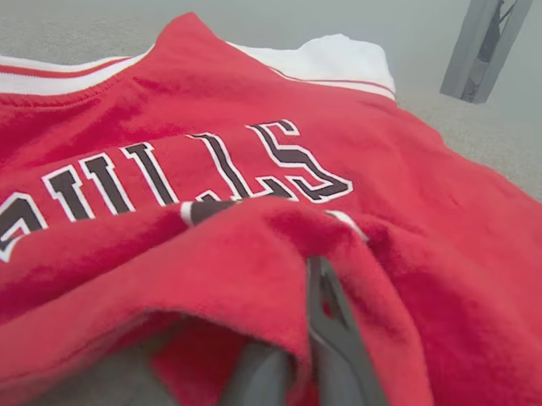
Of the surface at (38, 205) and the surface at (451, 60), the camera is farther from the surface at (451, 60).
The garment at (104, 179) appears at a camera distance of 17 cm.
The estimated depth of the surface at (445, 126) from the camera is 27 cm.
Looking at the surface at (388, 196) and the surface at (446, 14), the camera sits closer to the surface at (388, 196).
Between the garment at (104, 179) and the surface at (86, 225), the distance is 5 cm.
